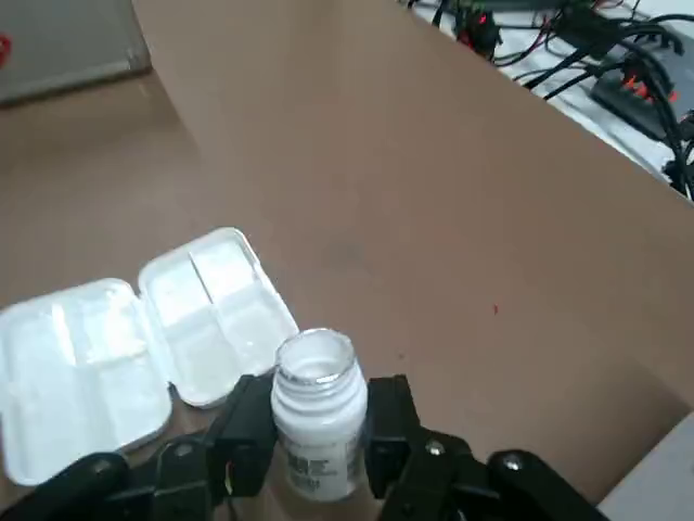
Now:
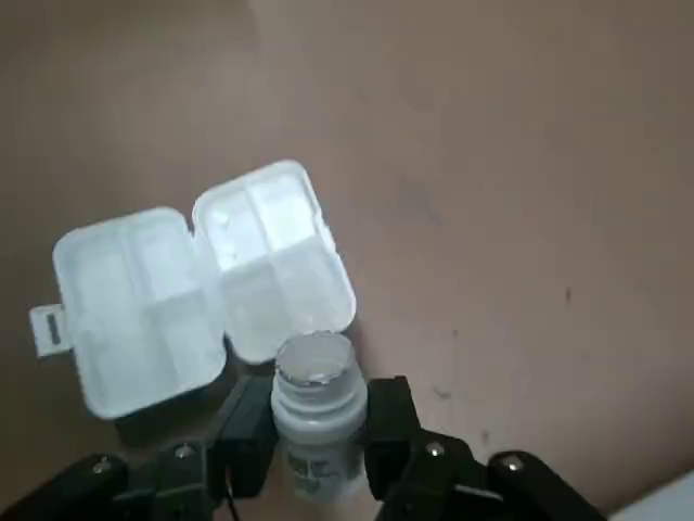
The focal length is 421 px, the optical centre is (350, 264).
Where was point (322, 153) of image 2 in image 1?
[258, 230]
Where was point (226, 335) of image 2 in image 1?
[170, 384]
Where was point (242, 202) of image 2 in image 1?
[186, 269]
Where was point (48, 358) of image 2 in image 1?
out of view
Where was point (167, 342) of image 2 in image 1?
[107, 399]
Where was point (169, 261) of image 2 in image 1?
[113, 323]
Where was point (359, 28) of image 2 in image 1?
[281, 144]
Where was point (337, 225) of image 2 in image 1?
[276, 282]
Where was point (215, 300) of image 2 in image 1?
[159, 353]
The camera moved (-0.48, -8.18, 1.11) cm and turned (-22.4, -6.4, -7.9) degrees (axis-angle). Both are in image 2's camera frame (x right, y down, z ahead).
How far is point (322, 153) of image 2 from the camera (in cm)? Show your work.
Same point in image 1: (258, 230)
Lens distortion: small
Corrected for the turn = (258, 230) rotated by (22.4, 6.4, 7.9) degrees = (317, 41)
Disparity in y = 41 - 153 = -112 px
Pixels from centre = 41 - 264 = -223 px
Depth = (focal length * move down - pixels from centre * move ahead) / disparity = (421 * (-8.18) - (-223) * 1.11) / (-112) = (-3443.78 - (-247.53)) / (-112) = -3196.25 / (-112) = 28.5 cm
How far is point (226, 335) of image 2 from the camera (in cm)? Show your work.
Same point in image 1: (170, 384)
Lens distortion: small
Corrected for the turn = (170, 384) rotated by (22.4, 6.4, 7.9) degrees = (224, 194)
Disparity in y = 194 - 335 = -141 px
Pixels from centre = 194 - 264 = -70 px
Depth = (focal length * move down - pixels from centre * move ahead) / disparity = (421 * (-8.18) - (-70) * 1.11) / (-141) = (-3443.78 - (-77.7)) / (-141) = -3366.08 / (-141) = 23.9 cm
